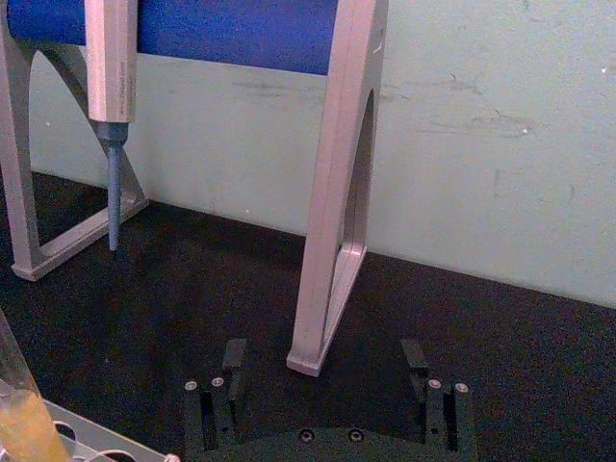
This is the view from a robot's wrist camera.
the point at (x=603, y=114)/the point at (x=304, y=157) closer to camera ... The point at (x=603, y=114).
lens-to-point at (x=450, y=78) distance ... 31.3 cm.
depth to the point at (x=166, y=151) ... 45.0 cm.
